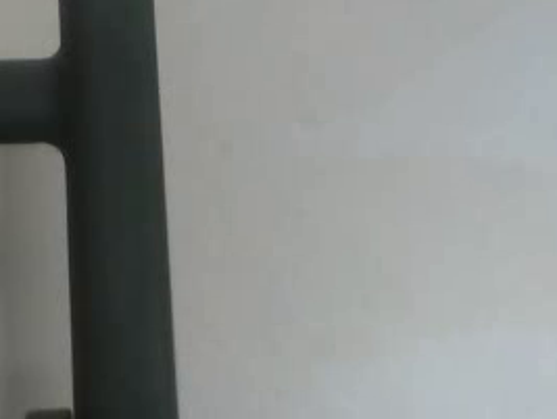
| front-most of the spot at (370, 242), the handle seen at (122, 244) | handle seen at (122, 244) |
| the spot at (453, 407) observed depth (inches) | 10 |
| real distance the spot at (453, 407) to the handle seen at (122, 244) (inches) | 4 |
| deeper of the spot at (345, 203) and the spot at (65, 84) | spot at (345, 203) |
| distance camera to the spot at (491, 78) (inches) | 11 |
